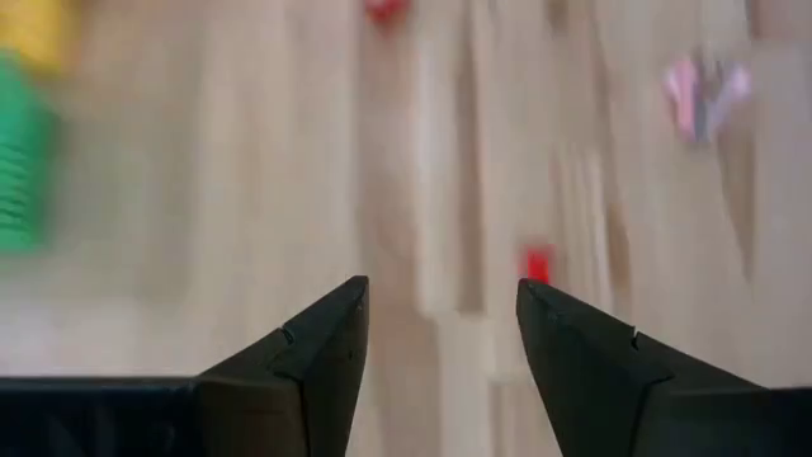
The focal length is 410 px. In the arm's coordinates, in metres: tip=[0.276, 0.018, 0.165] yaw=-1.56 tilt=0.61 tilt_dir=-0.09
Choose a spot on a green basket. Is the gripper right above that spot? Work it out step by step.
Green basket: pixel (27, 116)
Going straight down, the gripper lands at: (407, 326)
Offset right in the picture ≈ -0.219 m
Offset up in the picture ≈ 0.113 m
Picture right, in the arm's axes = (cos(yaw), sin(yaw)) = (cos(-1.56), sin(-1.56)) = (0.011, -1.000)
Picture up, in the arm's axes = (-sin(yaw), cos(yaw)) = (1.000, 0.011)
Move = offset right × picture right + offset up × picture up = -0.219 × (0.011, -1.000) + 0.113 × (1.000, 0.011) = (0.111, 0.220) m
New position = tip + move = (0.276, 0.018) + (0.111, 0.220) = (0.387, 0.238) m
Distance to move = √(0.111² + 0.220²) = 0.246 m
Lined up (within 0.02 m)? 0.246 ≥ 0.02, so no
